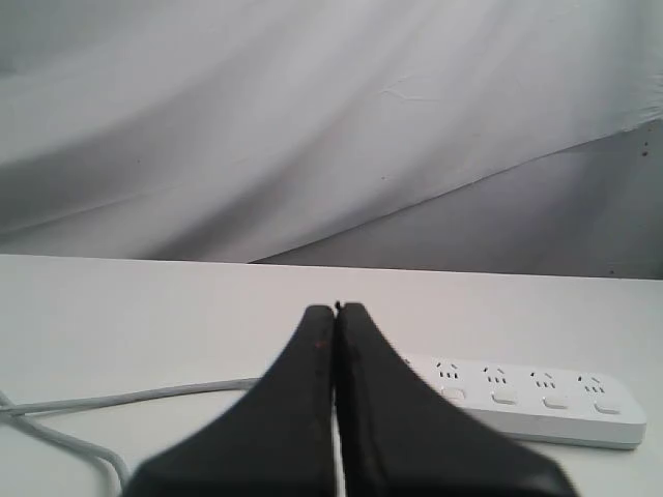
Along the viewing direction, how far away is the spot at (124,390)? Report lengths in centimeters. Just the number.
43.1
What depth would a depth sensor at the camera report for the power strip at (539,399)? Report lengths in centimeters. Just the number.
42.6
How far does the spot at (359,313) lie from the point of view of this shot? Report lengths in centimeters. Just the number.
10.8
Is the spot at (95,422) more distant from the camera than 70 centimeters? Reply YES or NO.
NO.
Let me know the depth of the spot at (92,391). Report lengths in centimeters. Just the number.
42.5
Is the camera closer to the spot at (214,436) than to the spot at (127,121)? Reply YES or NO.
YES.
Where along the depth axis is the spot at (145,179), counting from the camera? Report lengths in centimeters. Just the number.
82.4
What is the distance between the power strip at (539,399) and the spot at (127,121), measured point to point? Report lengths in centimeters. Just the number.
67.7
